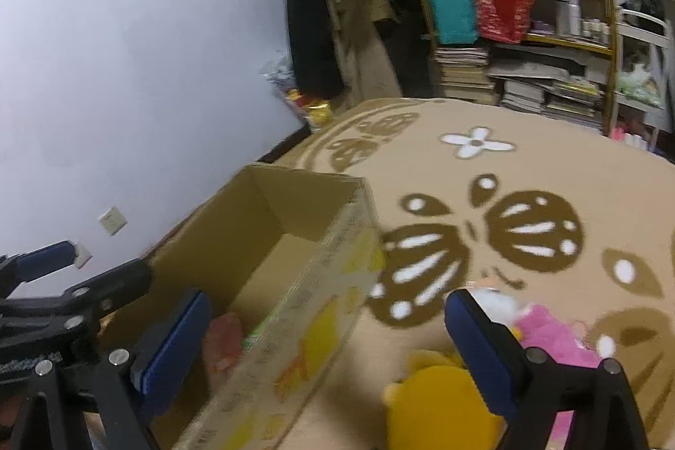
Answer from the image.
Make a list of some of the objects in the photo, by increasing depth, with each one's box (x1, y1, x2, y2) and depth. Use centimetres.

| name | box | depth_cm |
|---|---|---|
| pink plush toy | [514, 304, 601, 440] | 16.9 |
| white plush toy | [467, 280, 530, 330] | 19.0 |
| book stack | [501, 79, 545, 113] | 88.9 |
| book stack | [435, 47, 499, 105] | 97.2 |

